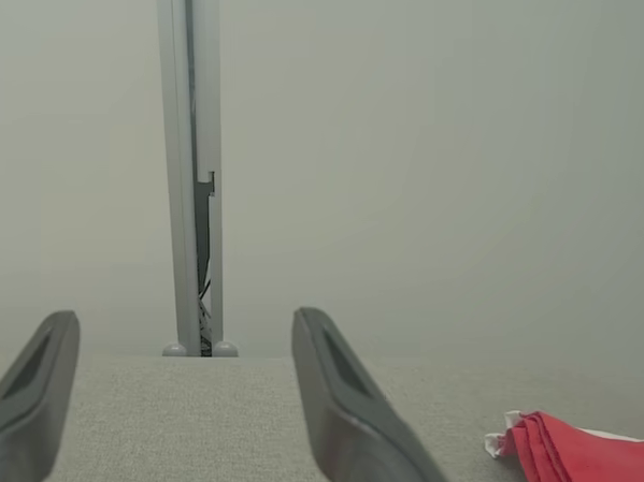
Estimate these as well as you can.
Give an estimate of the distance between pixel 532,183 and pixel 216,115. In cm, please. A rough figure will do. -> 42cm.
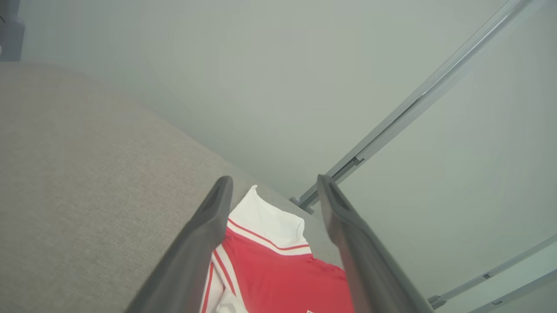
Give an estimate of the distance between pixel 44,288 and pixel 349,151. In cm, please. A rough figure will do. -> 71cm.
